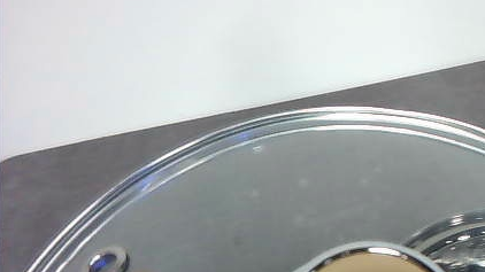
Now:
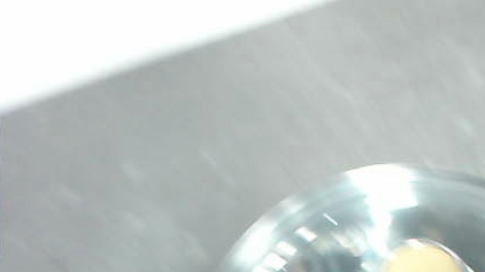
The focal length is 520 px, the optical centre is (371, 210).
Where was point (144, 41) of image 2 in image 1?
[325, 85]
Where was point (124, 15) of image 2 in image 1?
[316, 63]
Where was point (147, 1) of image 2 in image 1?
[336, 54]
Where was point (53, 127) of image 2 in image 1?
hidden
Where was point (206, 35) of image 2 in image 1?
[373, 86]
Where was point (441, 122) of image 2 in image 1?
out of view
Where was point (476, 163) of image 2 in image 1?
out of view
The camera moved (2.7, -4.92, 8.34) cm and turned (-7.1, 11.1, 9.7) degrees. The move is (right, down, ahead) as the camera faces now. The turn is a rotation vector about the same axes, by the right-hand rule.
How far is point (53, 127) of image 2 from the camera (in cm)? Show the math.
Match in image 1: hidden, so can't triangulate
Depth ~ 62.2 cm
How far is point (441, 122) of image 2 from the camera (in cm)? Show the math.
Match in image 1: out of view, so can't triangulate
Depth ~ 60.4 cm
